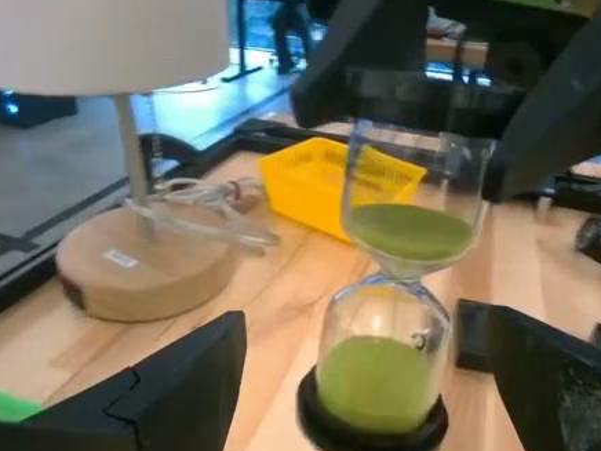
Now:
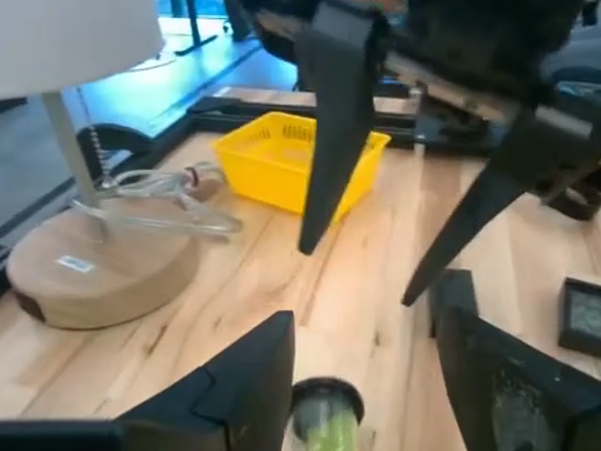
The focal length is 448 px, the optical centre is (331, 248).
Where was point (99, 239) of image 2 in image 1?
[145, 238]
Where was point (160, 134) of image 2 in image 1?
[208, 148]
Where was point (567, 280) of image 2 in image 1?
[598, 326]
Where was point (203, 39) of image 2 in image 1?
[249, 68]
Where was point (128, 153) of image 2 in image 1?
[175, 163]
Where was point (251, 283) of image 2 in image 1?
[282, 296]
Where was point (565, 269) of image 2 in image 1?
[597, 316]
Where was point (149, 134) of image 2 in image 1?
[197, 147]
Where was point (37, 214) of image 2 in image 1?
[73, 218]
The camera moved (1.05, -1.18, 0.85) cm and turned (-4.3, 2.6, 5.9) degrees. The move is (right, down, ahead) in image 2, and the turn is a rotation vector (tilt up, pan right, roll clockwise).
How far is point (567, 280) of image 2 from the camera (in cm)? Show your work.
Match in image 1: (598, 326)
Lens distortion: small
Corrected for the turn = (598, 326) rotated by (4.3, -2.6, -5.9) degrees = (574, 264)
Disparity in y = 264 - 280 = -16 px
Pixels from centre = 264 - 248 = 16 px
Depth = (focal length × move down - pixels from centre × move ahead) / disparity = (448 × (-1.18) - 16 × 0.85) / (-16) = (-528.64 - 13.6) / (-16) = -542.24 / (-16) = 33.9 cm
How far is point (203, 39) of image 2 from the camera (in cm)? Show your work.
Match in image 1: (249, 68)
Lens distortion: small
Corrected for the turn = (249, 68) rotated by (4.3, -2.6, -5.9) degrees = (204, 37)
Disparity in y = 37 - 39 = -2 px, too small to triangulate
Depth by eye ≈ 463.8 cm
